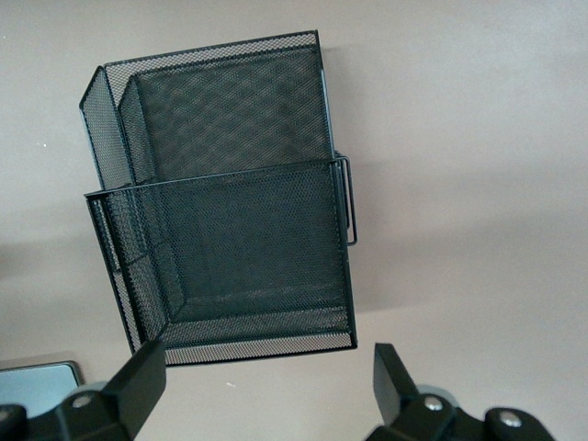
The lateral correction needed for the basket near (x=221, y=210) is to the left.
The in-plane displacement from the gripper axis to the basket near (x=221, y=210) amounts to 9 centimetres to the left and 4 centimetres up.
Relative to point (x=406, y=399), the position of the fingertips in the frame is higher.
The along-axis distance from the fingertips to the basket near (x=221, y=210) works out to 34 centimetres.
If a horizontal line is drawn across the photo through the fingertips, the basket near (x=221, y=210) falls above it.
